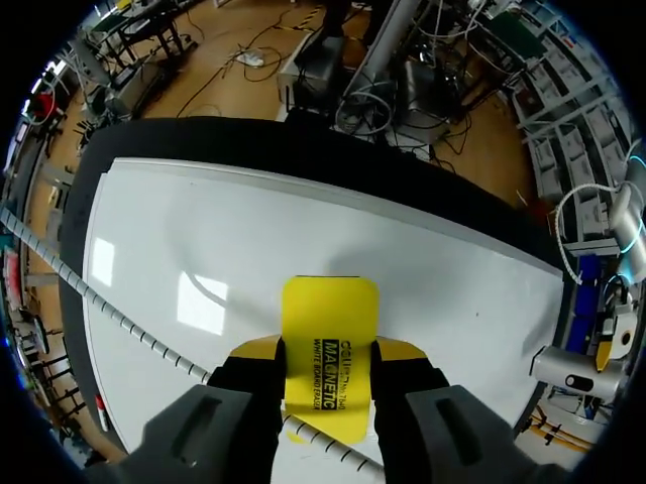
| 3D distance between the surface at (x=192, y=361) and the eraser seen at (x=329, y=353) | 16.6 centimeters |
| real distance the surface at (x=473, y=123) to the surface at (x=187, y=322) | 192.1 centimeters |
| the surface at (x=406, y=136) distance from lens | 95.4 centimeters |
